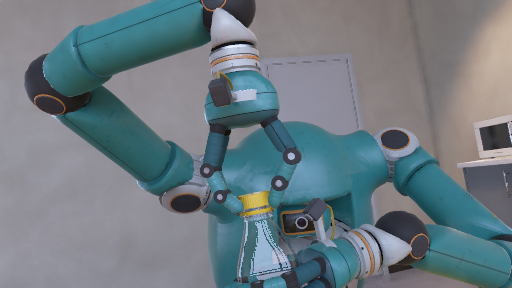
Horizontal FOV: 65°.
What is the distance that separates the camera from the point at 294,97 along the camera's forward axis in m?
3.599

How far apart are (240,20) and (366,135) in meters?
0.524

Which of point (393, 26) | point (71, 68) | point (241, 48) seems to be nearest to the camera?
point (241, 48)

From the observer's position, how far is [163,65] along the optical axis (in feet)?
10.945

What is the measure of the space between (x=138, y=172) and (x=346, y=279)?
1.401 feet

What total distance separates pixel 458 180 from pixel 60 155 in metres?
3.406

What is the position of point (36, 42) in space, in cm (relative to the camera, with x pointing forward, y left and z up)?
(310.9, 169.6, 78.4)

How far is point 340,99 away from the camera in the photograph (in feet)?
12.181

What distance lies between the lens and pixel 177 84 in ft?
10.978

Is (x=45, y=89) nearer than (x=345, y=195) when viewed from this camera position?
Yes

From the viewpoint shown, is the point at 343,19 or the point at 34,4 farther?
the point at 343,19

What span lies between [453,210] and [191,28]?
0.591 m

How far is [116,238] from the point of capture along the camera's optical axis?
121.35 inches

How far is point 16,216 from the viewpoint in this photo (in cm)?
293.0

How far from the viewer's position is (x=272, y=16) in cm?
364.0

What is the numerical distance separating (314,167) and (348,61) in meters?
3.166

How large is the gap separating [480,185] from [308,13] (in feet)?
6.822

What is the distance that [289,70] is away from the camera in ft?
11.874

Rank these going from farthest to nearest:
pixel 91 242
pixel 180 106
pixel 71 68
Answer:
1. pixel 180 106
2. pixel 91 242
3. pixel 71 68

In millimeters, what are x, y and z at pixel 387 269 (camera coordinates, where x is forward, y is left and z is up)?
(3605, -1178, -1124)

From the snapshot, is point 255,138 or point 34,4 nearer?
point 255,138

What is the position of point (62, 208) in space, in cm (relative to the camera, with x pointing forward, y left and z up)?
(301.3, 144.8, -48.3)

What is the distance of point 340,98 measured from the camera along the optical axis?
12.185 feet
